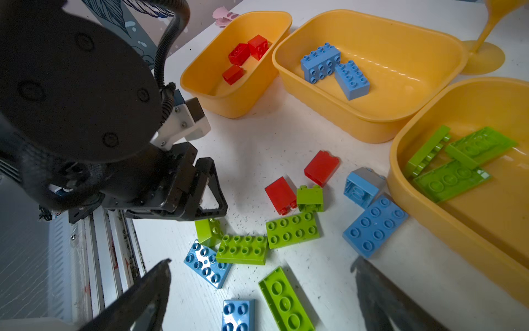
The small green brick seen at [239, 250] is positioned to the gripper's left.
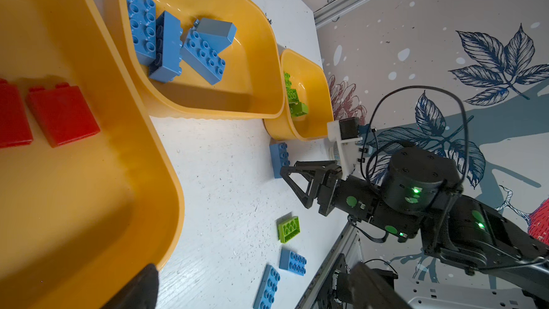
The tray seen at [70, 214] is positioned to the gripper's left.
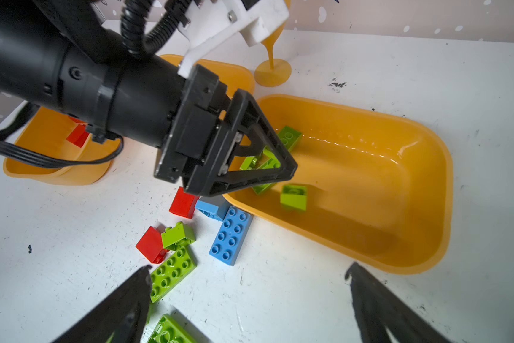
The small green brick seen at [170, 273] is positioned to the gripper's left.
